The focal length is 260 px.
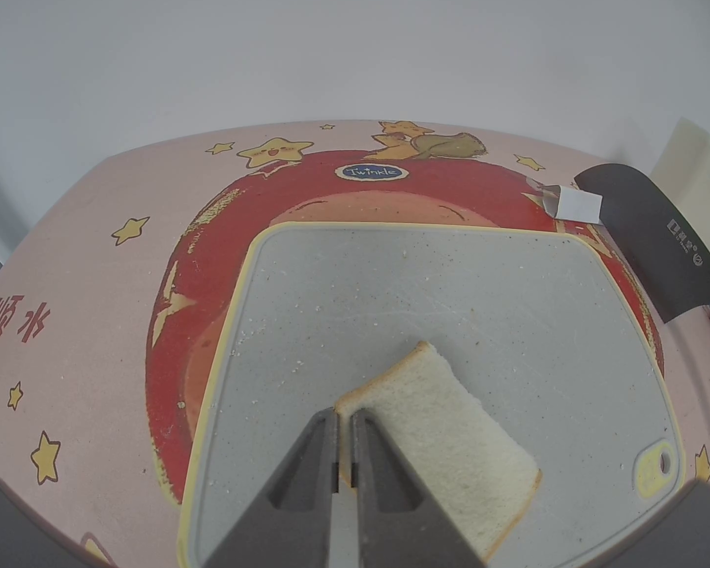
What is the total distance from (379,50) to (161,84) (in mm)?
344

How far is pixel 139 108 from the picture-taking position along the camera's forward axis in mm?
294

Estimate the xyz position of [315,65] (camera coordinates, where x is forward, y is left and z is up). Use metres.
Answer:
(0.307, 0.053, 0.317)

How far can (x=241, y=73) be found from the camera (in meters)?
0.30

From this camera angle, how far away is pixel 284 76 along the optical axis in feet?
1.02

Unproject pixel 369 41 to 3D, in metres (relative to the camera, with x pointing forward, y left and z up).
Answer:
(0.293, -0.025, 0.352)

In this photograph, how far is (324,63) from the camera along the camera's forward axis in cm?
30.6

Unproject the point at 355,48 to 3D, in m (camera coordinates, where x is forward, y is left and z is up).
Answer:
(0.298, -0.005, 0.341)

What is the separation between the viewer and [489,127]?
0.37 meters

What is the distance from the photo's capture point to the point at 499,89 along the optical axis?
1.104 feet

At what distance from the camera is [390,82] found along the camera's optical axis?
32.9 centimetres

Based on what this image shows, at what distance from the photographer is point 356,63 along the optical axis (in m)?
0.31

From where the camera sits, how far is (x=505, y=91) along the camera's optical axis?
338 mm
